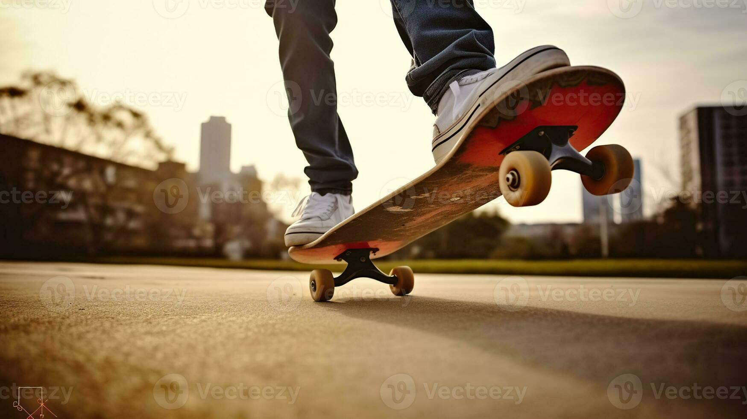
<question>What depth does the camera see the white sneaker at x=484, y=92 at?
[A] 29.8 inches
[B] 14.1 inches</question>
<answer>A</answer>
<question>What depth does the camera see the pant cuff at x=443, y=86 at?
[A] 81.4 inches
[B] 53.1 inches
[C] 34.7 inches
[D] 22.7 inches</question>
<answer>C</answer>
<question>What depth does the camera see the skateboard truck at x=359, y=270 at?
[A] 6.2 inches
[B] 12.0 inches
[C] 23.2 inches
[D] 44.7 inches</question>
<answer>D</answer>
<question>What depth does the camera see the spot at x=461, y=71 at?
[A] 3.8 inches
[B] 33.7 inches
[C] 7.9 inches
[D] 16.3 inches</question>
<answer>B</answer>
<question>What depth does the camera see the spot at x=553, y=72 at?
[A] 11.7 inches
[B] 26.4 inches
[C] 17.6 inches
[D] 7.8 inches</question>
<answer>B</answer>
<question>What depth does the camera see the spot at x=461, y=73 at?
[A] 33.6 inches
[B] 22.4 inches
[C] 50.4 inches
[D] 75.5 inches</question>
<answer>A</answer>
